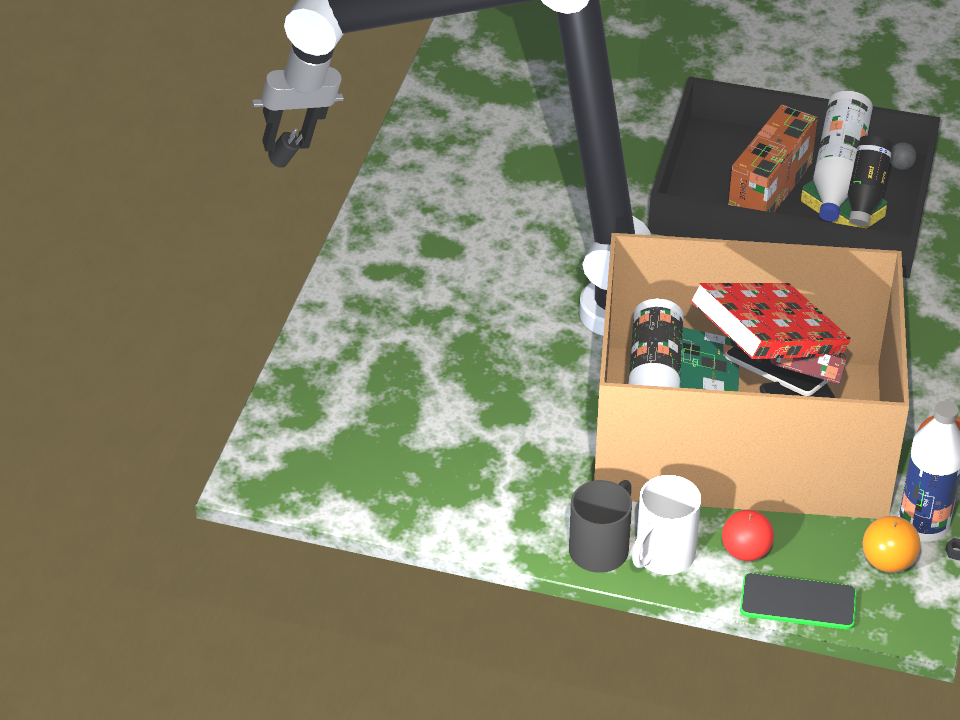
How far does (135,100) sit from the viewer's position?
4864mm

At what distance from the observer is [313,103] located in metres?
3.442

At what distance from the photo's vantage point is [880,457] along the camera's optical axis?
3.168 metres

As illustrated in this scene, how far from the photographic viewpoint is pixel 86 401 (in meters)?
4.258

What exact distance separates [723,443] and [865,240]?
0.544 m

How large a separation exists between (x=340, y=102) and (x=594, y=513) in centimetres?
185.2

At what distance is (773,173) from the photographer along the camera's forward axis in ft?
11.855

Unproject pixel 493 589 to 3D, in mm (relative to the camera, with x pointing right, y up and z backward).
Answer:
(22, -378, -3954)

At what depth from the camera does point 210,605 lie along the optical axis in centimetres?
392.8

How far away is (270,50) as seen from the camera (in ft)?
16.350

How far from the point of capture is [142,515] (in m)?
4.067

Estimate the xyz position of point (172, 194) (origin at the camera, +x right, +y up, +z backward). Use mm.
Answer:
(-597, 321, -4658)

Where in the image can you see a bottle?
[933,474]

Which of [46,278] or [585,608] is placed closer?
[585,608]

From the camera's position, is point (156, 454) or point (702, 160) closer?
point (702, 160)

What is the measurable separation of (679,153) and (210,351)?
1.025 m

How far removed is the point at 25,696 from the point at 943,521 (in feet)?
4.910
